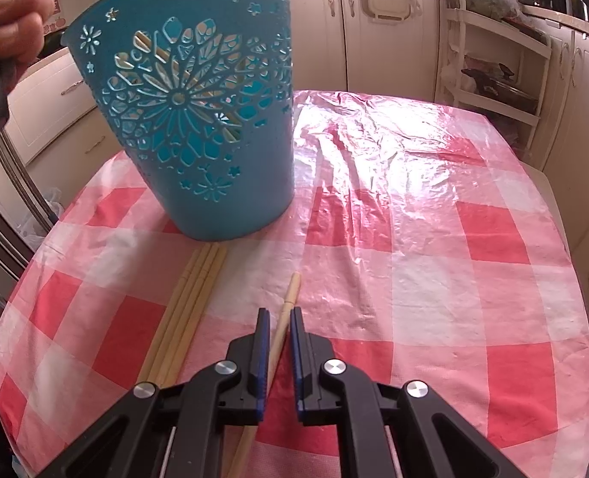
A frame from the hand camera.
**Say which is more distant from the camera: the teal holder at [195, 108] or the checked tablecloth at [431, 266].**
The checked tablecloth, I'd say.

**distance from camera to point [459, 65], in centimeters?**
Roughly 55.8 cm.

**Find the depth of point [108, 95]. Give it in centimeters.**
Somewhere near 8.6 cm.

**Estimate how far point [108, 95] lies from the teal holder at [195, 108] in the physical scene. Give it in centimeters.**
About 4.6 cm apart.

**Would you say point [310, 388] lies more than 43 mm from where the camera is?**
Yes

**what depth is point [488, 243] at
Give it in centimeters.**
The camera is 14.6 cm from point [488, 243].

